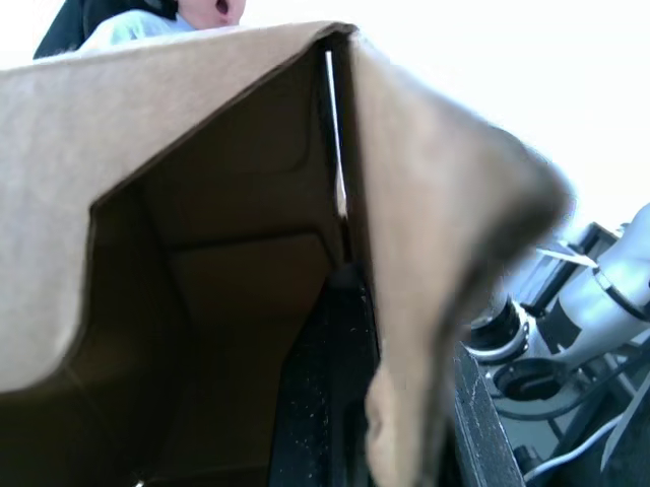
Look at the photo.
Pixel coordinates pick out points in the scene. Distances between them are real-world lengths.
Euclidean distance the spot at pixel (563, 378) to the spot at pixel (482, 336) = 0.089 m
the spot at pixel (615, 336) / the spot at pixel (629, 264) distance = 0.062 m
distance camera to the spot at pixel (479, 404) = 0.066 m
the spot at pixel (391, 130) to the spot at pixel (402, 143) dist = 0.005 m
depth of the spot at pixel (629, 264) = 0.313 m
more distant: the spot at pixel (482, 336) or the spot at pixel (391, 130) = the spot at pixel (482, 336)
the spot at pixel (615, 336) z-depth = 0.326 m
more distant: the spot at pixel (563, 378) or the spot at pixel (402, 143) = the spot at pixel (563, 378)
